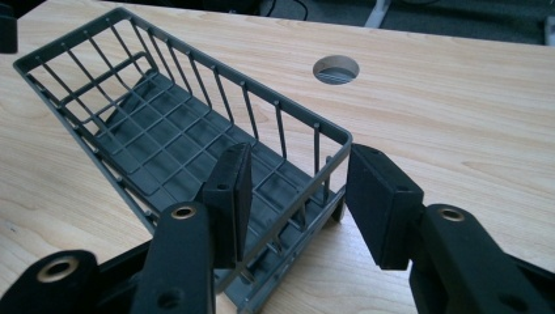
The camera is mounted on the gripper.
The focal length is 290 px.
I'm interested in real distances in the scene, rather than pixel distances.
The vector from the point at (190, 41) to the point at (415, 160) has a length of 0.314 m.
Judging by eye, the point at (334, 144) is 0.255 m from the camera.
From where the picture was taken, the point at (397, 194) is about 0.073 m away.
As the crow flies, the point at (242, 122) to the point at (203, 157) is 0.060 m.
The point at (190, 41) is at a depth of 0.379 m.
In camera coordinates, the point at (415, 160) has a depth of 0.236 m.
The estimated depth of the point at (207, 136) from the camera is 0.257 m.
